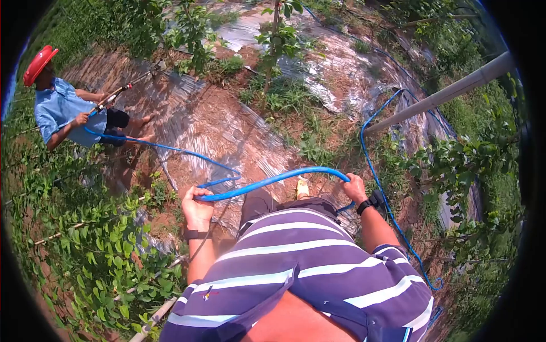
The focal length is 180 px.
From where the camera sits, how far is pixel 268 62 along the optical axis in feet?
2.922

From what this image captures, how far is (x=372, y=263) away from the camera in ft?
0.648

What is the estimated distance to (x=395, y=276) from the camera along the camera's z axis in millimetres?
168

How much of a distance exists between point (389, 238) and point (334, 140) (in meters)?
1.156

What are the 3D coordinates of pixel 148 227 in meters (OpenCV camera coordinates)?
(-0.846, 0.448, 1.000)

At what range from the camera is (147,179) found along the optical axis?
4.758 feet

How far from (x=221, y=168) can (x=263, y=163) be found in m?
0.347

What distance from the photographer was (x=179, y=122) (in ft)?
4.831

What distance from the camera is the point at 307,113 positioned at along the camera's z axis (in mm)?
1416

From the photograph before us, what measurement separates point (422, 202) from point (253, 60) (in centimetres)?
220.3

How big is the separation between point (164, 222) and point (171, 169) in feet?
1.621

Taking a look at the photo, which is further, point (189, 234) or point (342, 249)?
point (189, 234)

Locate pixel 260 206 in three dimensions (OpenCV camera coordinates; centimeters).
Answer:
(-2.3, 16.9, 70.6)

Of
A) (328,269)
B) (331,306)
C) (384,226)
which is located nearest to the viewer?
(331,306)

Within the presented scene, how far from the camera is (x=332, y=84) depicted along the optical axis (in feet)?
5.047

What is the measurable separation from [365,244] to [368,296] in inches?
12.48

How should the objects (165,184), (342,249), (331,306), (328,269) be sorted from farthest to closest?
(165,184) → (342,249) → (328,269) → (331,306)

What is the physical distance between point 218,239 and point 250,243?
1149 mm

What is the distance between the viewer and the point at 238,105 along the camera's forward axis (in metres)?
1.487

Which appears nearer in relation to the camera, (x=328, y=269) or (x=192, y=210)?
(x=328, y=269)

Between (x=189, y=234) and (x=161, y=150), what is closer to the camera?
(x=189, y=234)

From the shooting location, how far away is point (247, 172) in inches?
54.04

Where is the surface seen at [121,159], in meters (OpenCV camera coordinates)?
(-1.606, -0.056, 1.462)
